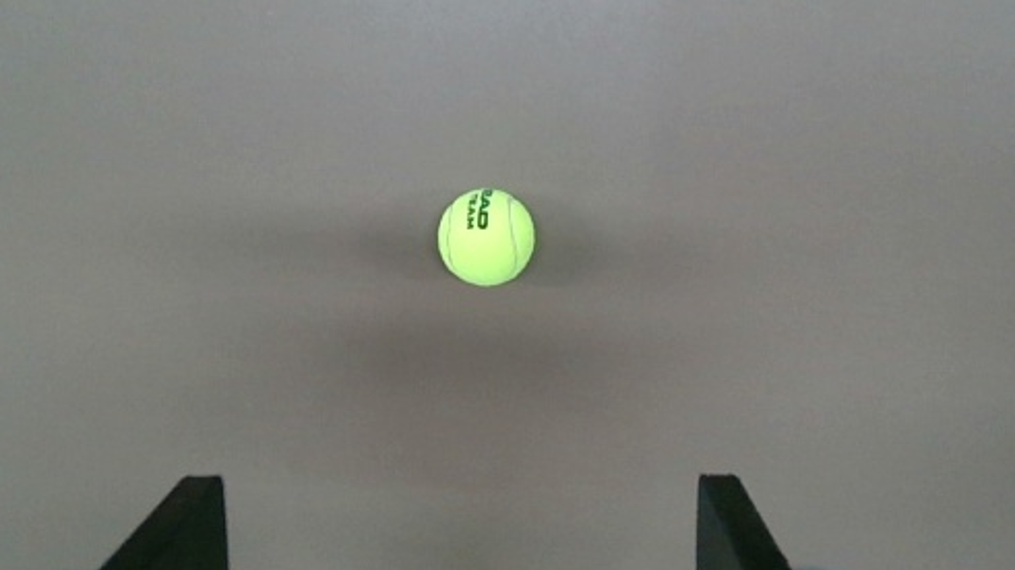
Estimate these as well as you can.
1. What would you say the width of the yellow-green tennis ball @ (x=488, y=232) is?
6.2 centimeters
